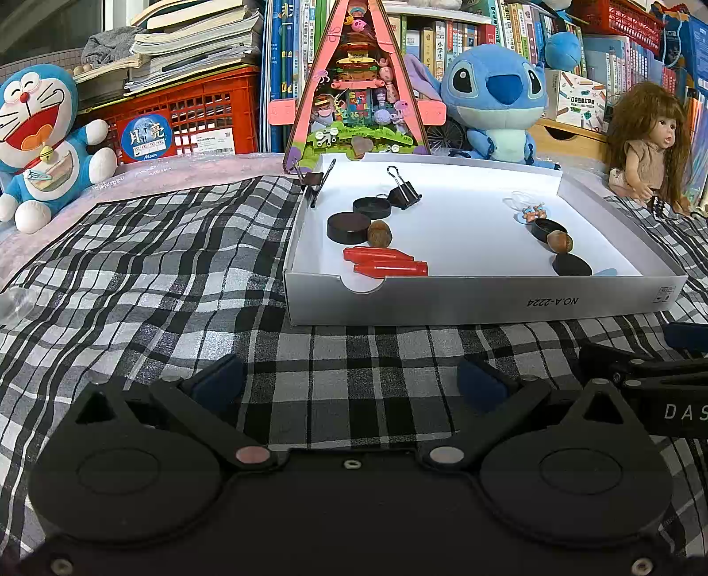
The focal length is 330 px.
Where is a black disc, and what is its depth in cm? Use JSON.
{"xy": [348, 227], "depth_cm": 23.6}
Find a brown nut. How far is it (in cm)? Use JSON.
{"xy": [379, 234], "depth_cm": 22.7}
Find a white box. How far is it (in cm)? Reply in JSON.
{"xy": [487, 301], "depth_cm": 15.8}
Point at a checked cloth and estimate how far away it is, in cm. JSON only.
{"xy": [155, 275], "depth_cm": 20.6}
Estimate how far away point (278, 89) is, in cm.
41.6
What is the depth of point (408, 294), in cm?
15.5
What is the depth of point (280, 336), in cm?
16.3
